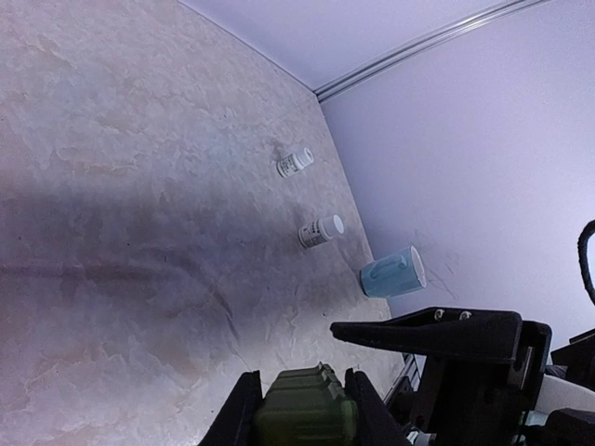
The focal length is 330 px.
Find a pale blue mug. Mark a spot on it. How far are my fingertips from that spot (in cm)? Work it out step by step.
Where the fingertips would meet: pixel (302, 386), depth ≈ 9.4 cm
Pale blue mug: pixel (392, 272), depth ≈ 56.6 cm
Ahead = object depth - fingertip depth = 56.6 - 9.4 = 47.2 cm
Right of the fingertips ≈ 16.7 cm
Down from the fingertips ≈ 3.7 cm
Total distance = √(ahead² + right² + down²) = √(47.2² + 16.7² + 3.7²) = 50.2 cm
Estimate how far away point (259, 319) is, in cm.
34.0
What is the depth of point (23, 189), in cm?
17.0
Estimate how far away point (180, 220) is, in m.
0.29
